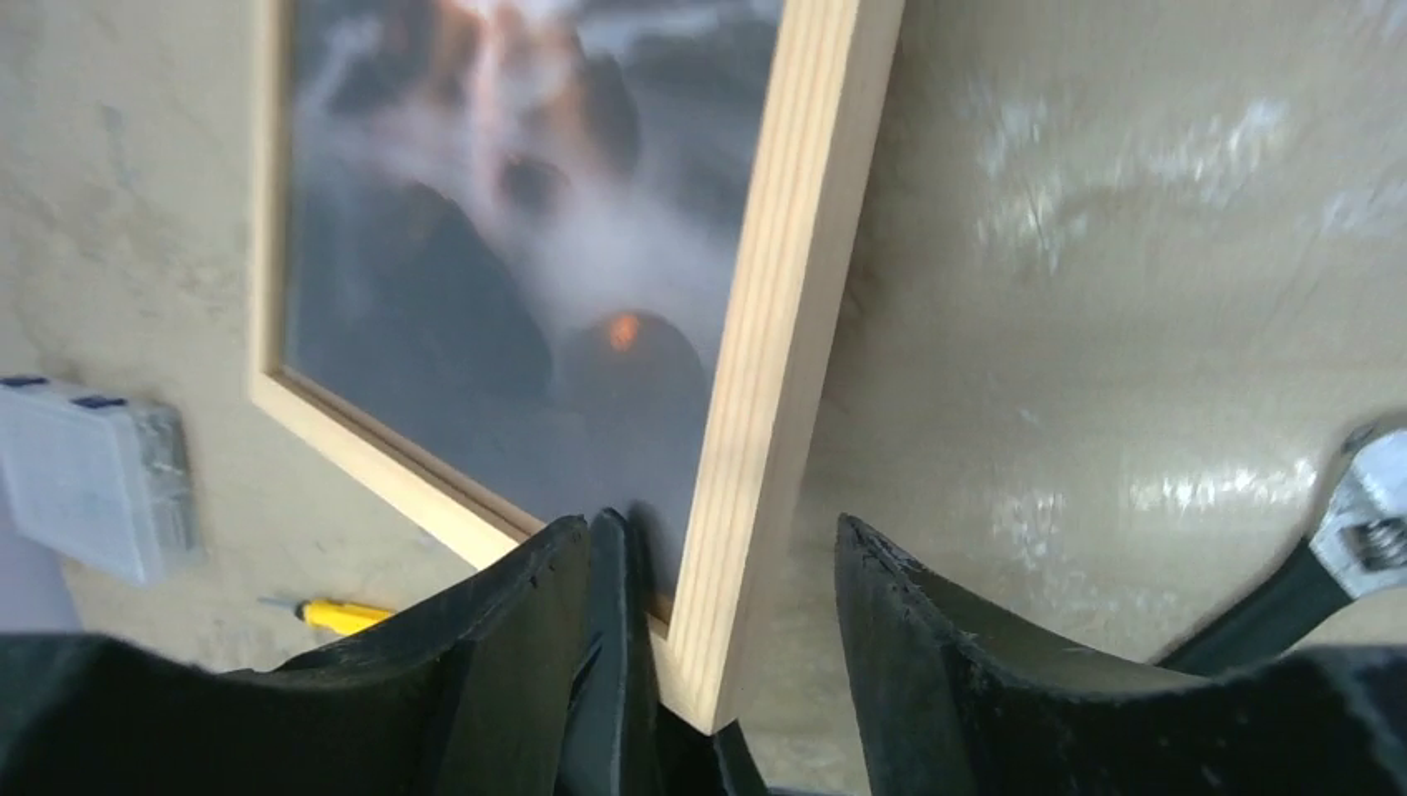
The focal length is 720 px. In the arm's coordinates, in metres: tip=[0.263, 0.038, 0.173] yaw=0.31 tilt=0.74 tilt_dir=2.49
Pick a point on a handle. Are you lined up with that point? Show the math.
Handle: pixel (1286, 606)
Where the gripper would land if lowered vertically: (771, 488)
Offset right in the image ≈ 0.134 m
Offset up in the image ≈ -0.058 m
Image right, in the arm's axes = (cos(yaw), sin(yaw)) = (cos(0.31), sin(0.31)) = (0.952, 0.305)
Image up, in the arm's axes = (-sin(yaw), cos(yaw)) = (-0.305, 0.952)
Move = offset right × image right + offset up × image up = 0.134 × (0.952, 0.305) + (-0.058) × (-0.305, 0.952) = (0.145, -0.014) m
Target = tip + move = (0.263, 0.038) + (0.145, -0.014) = (0.408, 0.024) m
Length of the move = √(0.145² + (-0.014)²) = 0.146 m
Lined up (within 0.02 m)? 0.146 ≥ 0.02, so no
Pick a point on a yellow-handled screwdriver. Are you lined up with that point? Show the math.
Yellow-handled screwdriver: pixel (339, 614)
Where the gripper would land if lowered vertically: (771, 488)
Offset right in the image ≈ -0.358 m
Offset up in the image ≈ -0.184 m
Image right, in the arm's axes = (cos(yaw), sin(yaw)) = (cos(0.31), sin(0.31)) = (0.952, 0.305)
Image up, in the arm's axes = (-sin(yaw), cos(yaw)) = (-0.305, 0.952)
Move = offset right × image right + offset up × image up = -0.358 × (0.952, 0.305) + (-0.184) × (-0.305, 0.952) = (-0.285, -0.284) m
Target = tip + move = (0.263, 0.038) + (-0.285, -0.284) = (-0.022, -0.246) m
Length of the move = √((-0.285)² + (-0.284)²) = 0.402 m
Lined up (within 0.02 m)? 0.402 ≥ 0.02, so no
